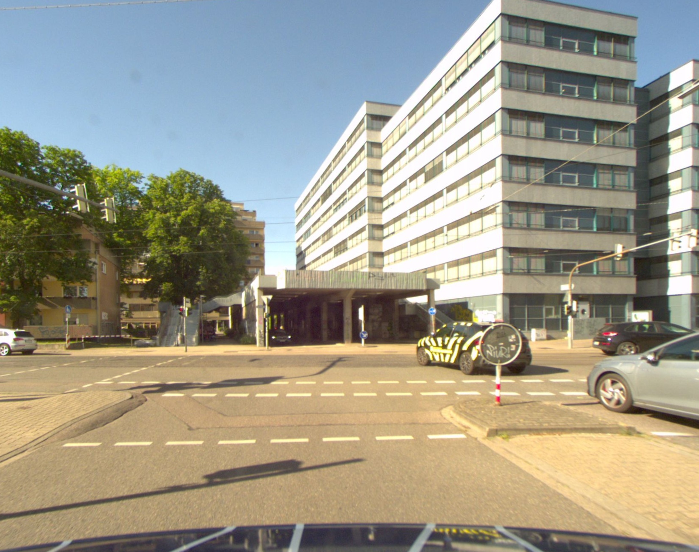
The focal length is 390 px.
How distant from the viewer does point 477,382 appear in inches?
421

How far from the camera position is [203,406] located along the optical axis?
741cm

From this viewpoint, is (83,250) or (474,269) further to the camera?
(474,269)

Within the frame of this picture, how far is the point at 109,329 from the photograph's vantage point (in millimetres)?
38373

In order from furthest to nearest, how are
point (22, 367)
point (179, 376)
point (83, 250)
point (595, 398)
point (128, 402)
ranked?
point (83, 250) > point (22, 367) > point (179, 376) > point (128, 402) > point (595, 398)

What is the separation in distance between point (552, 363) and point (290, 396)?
11.6 metres

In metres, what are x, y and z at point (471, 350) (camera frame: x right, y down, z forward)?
(3.26, 2.10, 11.02)

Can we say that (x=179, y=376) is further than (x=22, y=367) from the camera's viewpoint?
No

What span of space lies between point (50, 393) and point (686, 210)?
1947 inches

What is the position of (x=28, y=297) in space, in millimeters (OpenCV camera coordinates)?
(-26213, 1609, 28524)

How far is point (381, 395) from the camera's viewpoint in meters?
8.82

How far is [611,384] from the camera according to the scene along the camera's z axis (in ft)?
22.3

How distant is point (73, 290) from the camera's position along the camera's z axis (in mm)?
35384

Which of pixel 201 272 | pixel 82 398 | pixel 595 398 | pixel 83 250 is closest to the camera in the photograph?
pixel 595 398

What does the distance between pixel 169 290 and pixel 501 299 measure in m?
43.7

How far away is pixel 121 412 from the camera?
21.9 ft

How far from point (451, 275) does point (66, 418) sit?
123 ft

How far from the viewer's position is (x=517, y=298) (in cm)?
3399

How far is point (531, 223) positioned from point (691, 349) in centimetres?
3139

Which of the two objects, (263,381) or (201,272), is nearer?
(263,381)

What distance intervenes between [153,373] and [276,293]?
23.9 m

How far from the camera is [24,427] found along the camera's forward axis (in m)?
5.43

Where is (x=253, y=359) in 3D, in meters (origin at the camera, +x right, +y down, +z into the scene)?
(-4.52, 3.86, 17.28)
